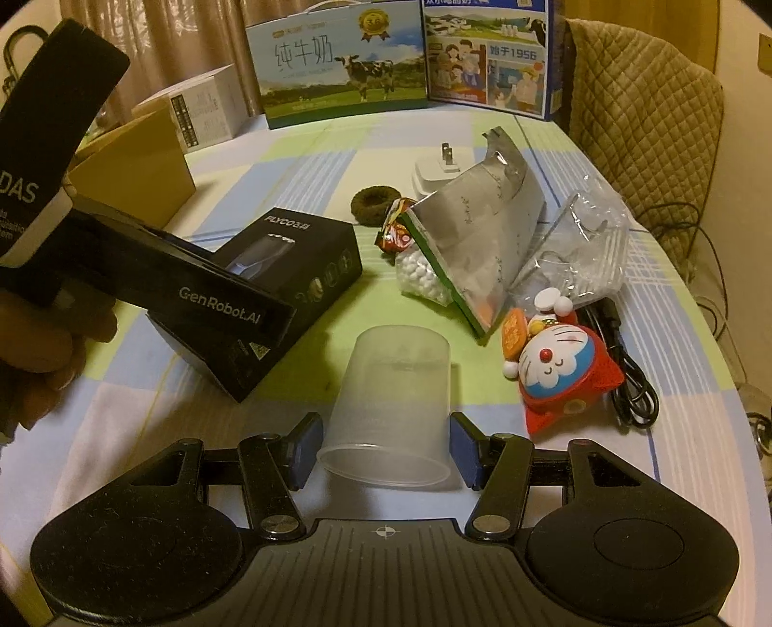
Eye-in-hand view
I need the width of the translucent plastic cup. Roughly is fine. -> 4 centimetres
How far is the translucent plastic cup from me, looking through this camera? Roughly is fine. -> 12 centimetres
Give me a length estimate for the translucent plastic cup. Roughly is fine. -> 7 centimetres
